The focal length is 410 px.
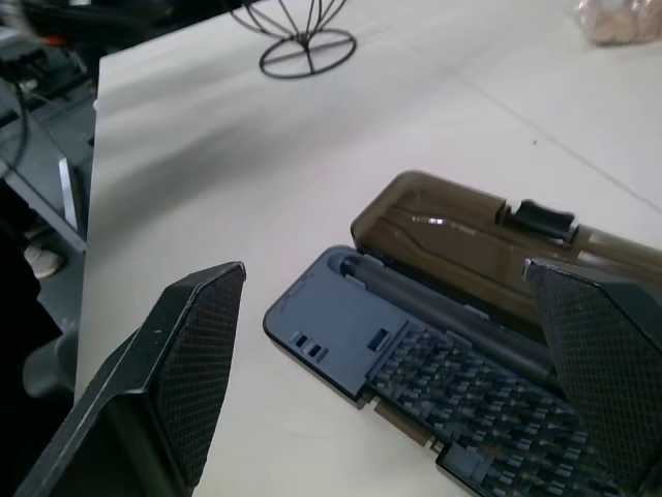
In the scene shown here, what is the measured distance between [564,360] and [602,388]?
1.2 cm

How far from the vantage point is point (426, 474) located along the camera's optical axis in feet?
0.629

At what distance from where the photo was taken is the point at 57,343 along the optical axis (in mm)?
438

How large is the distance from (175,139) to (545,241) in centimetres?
37.6

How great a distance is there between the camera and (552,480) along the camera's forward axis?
0.173 metres

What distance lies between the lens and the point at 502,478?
0.178m

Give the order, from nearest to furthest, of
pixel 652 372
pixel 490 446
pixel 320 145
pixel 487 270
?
pixel 652 372 → pixel 490 446 → pixel 487 270 → pixel 320 145

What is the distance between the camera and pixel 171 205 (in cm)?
36.7

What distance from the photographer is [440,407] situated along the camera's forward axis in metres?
0.202

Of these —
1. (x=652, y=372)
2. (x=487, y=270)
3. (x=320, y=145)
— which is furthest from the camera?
(x=320, y=145)

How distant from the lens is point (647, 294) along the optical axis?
70 mm

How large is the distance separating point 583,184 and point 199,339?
309 mm

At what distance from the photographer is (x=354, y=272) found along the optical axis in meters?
0.264

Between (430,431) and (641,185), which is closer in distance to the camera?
(430,431)

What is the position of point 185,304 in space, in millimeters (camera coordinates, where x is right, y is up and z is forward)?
(-25, -10, 72)

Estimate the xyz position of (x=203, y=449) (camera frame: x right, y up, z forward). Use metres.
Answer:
(-0.022, -0.037, 0.073)

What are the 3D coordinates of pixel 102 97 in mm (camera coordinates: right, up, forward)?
(-312, 209, 565)

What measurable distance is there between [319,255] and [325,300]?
1.89 inches

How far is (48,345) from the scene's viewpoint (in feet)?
1.438

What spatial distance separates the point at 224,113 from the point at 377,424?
0.380 meters

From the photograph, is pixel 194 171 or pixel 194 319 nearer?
pixel 194 319

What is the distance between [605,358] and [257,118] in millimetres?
424

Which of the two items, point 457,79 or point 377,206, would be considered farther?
point 457,79
